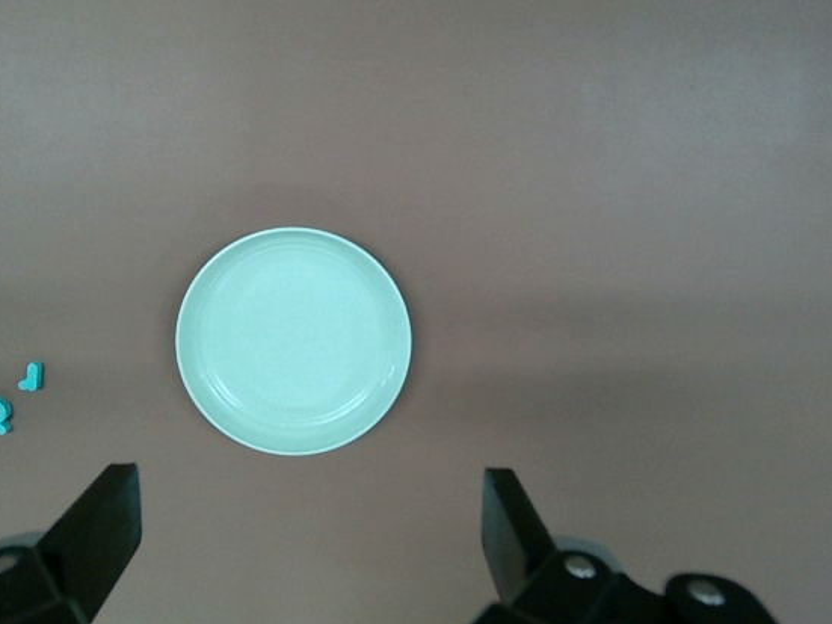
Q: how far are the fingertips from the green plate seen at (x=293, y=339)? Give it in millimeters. 353 mm
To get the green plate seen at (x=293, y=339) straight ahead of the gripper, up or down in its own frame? down
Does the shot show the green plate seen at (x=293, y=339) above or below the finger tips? above
